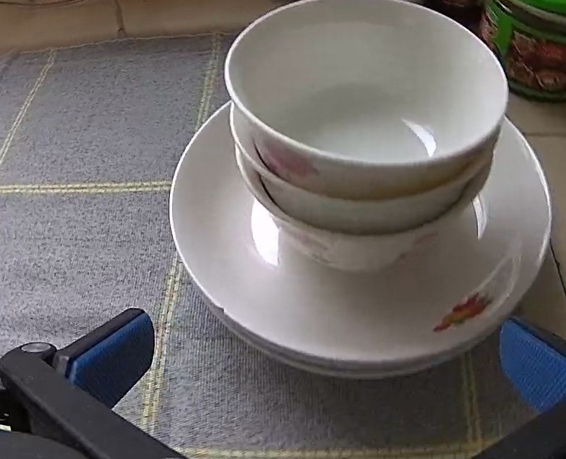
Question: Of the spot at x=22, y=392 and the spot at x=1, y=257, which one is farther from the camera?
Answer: spot at x=1, y=257

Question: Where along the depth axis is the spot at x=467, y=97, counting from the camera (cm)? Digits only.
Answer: 20.9

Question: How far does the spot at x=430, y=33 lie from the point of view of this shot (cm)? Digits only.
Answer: 22.1

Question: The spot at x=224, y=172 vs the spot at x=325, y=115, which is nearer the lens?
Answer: spot at x=325, y=115

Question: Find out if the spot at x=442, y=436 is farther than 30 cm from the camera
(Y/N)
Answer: N.

